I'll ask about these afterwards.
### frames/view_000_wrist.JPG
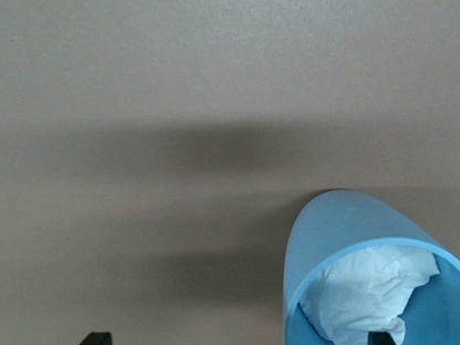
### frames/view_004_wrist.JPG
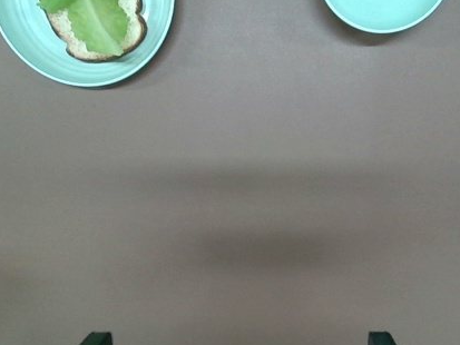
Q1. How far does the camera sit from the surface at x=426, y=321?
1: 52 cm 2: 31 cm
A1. 1: 52 cm

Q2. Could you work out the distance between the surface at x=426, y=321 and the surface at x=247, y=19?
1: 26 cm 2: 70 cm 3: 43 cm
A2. 3: 43 cm

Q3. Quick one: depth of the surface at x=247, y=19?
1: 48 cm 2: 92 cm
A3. 1: 48 cm

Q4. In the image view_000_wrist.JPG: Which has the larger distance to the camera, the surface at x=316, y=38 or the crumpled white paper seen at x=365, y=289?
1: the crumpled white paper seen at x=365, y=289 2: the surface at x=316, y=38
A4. 2: the surface at x=316, y=38

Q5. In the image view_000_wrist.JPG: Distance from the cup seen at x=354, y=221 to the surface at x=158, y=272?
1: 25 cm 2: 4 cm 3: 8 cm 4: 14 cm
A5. 4: 14 cm

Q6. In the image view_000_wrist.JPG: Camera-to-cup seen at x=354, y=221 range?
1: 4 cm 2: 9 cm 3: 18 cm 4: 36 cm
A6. 3: 18 cm

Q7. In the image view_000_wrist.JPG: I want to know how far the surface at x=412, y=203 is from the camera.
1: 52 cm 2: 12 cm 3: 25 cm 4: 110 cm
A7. 3: 25 cm

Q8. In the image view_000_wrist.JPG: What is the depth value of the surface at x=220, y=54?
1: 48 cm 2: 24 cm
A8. 2: 24 cm

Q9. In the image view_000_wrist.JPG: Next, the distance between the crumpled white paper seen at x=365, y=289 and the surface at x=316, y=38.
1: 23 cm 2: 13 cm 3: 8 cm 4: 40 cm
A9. 2: 13 cm

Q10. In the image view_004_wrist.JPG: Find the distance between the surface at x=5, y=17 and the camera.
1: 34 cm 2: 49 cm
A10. 2: 49 cm

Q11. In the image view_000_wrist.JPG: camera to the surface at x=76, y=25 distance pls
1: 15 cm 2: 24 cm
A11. 2: 24 cm

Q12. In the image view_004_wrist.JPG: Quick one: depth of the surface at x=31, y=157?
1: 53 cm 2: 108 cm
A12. 1: 53 cm

